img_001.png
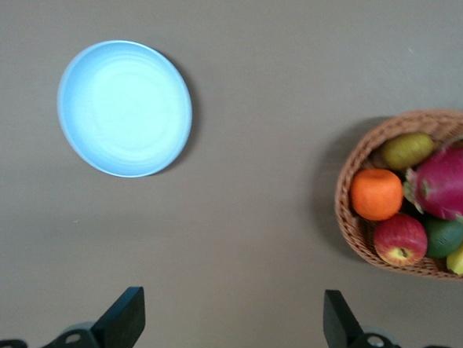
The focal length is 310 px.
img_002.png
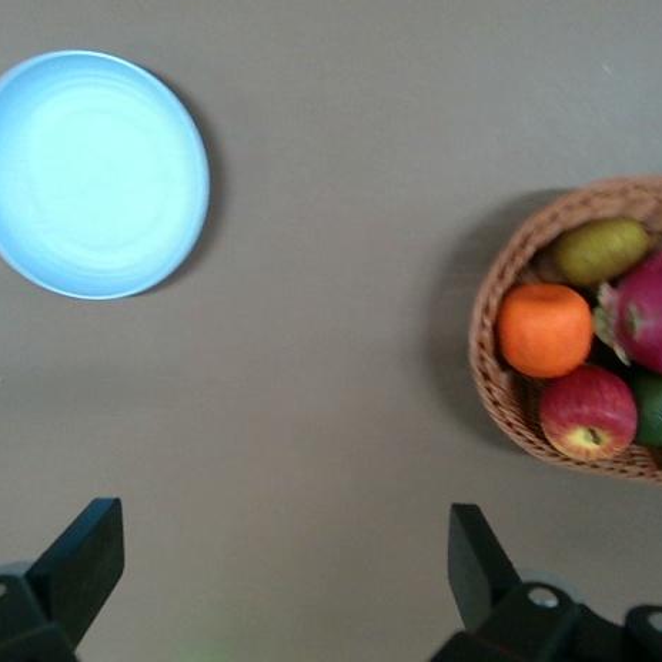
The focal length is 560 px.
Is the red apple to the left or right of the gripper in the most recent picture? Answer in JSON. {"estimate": "right"}
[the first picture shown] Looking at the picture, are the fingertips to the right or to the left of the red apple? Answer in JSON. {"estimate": "left"}
